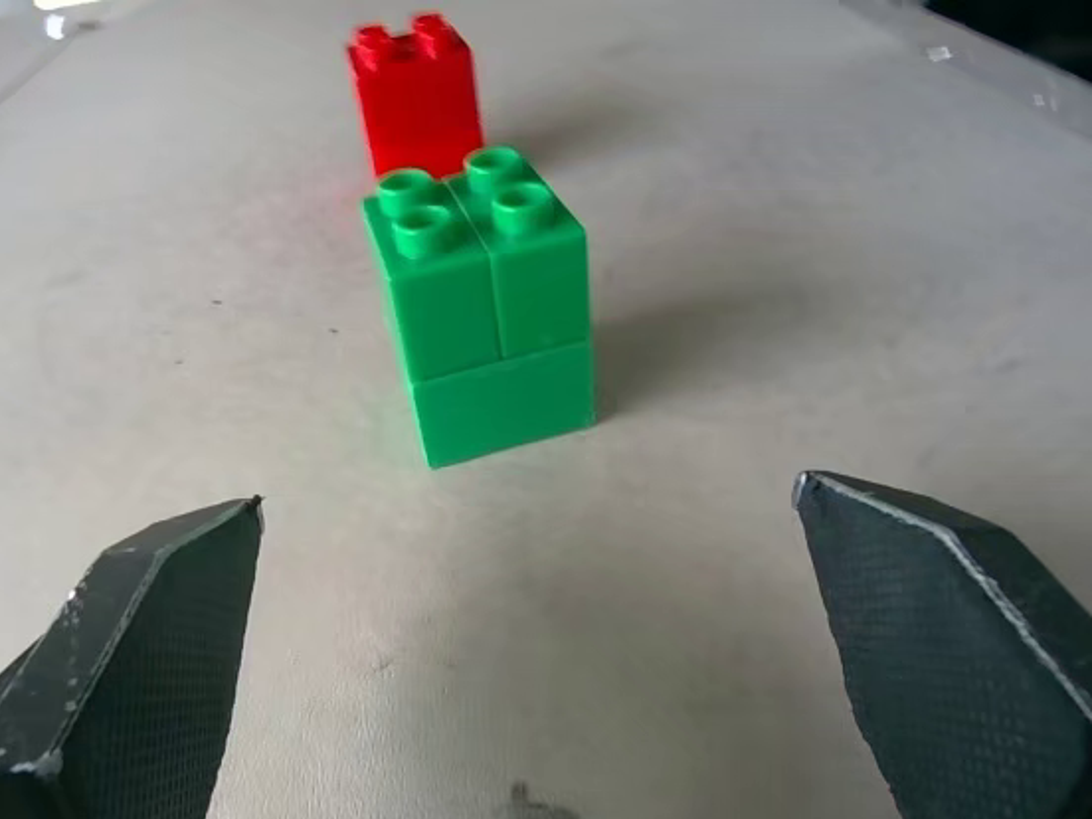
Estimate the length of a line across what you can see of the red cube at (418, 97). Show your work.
True size: about 3.2 cm
Edges: (360, 110), (476, 86)
Apparent size = sqrt((476 - 360)^2 + (110 - 86)^2) = 118 px
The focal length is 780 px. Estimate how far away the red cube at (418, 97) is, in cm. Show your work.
Depth = focal length * true size / apparent size = 780 * 3.2 / 118 = 21.2 cm
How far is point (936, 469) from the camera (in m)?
0.132
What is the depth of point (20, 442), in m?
0.177
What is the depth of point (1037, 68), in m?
0.218
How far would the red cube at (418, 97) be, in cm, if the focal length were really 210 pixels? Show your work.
Depth = focal length * true size / apparent size = 210 * 3.2 / 118 = 5.7 cm
